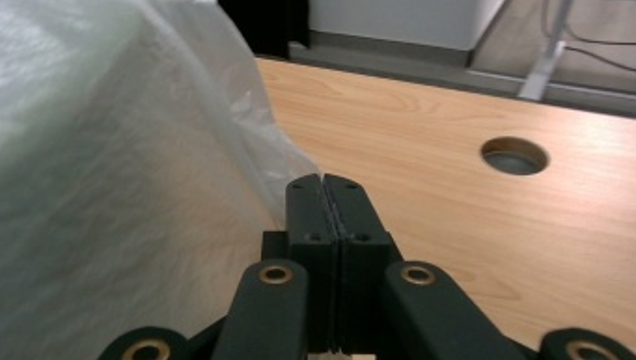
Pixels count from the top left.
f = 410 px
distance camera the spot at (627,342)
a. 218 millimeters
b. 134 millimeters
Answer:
a
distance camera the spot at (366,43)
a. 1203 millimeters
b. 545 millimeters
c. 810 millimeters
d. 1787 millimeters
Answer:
d
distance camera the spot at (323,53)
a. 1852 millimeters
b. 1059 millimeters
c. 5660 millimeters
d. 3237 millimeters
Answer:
a
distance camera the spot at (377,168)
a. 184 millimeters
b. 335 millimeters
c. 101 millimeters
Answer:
b
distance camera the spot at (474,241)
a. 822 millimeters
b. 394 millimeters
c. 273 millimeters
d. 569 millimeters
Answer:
c
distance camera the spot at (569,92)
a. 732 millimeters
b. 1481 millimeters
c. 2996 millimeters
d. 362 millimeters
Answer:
b
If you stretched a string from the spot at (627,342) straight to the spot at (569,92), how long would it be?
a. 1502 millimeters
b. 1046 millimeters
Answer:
a
